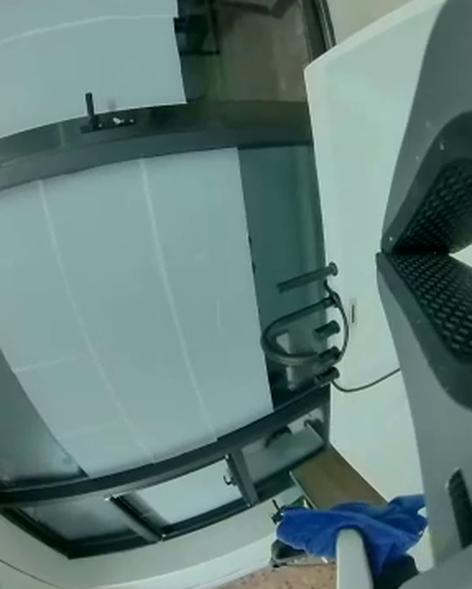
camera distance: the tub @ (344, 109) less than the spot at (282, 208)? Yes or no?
yes

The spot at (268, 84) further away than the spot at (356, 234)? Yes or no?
yes

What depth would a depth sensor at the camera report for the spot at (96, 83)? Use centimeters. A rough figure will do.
Relative to the camera, the spot at (96, 83) sits at a depth of 62 centimeters.

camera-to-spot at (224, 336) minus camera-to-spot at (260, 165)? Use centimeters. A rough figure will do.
From the camera, the spot at (224, 336) is more distant than the spot at (260, 165) by 23 centimeters.

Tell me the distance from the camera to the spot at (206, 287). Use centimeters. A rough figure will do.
Seen from the camera, the spot at (206, 287) lies at a depth of 109 centimeters.

